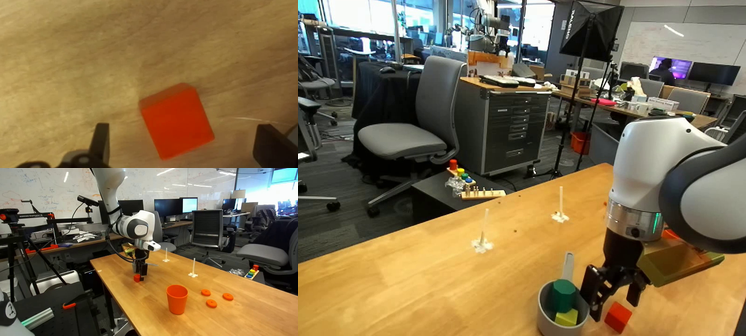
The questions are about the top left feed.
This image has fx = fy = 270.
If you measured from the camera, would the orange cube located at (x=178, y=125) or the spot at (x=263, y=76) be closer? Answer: I'd say the orange cube located at (x=178, y=125).
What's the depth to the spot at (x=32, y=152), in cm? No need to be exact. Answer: Close to 17 centimetres.
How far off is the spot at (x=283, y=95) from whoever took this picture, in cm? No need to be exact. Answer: Estimated at 19 centimetres.
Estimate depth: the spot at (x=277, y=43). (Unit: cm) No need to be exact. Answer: 18 centimetres, roughly.
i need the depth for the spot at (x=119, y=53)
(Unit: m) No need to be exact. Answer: About 0.17 metres from the camera.
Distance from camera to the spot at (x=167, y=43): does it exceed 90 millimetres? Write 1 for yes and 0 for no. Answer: 1
